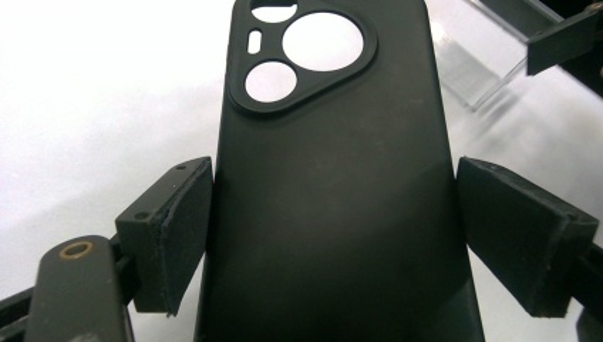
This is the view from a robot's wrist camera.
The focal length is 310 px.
1. camera to the spot at pixel (361, 63) distance pls
Answer in centimetres.
From the lens, the spot at pixel (361, 63) is about 10.1 centimetres away.
2. I'd like to know which is nearer the camera: the spot at pixel (491, 71) or the spot at pixel (251, 297).
For the spot at pixel (491, 71) versus the spot at pixel (251, 297), closer to the camera is the spot at pixel (251, 297).
3. For this image, is the camera closer to the spot at pixel (165, 93) or not, when compared with the spot at pixel (568, 150)?
yes
4. Quick one: depth of the spot at pixel (71, 100)? Answer in centimetres.
Looking through the camera, the spot at pixel (71, 100) is about 17.7 centimetres away.
5. Estimate how far the spot at pixel (71, 100) lies from the spot at pixel (165, 93) in the physical scene. Answer in centimetres.
In the real scene, the spot at pixel (165, 93) and the spot at pixel (71, 100) are separated by 5.1 centimetres, point to point.
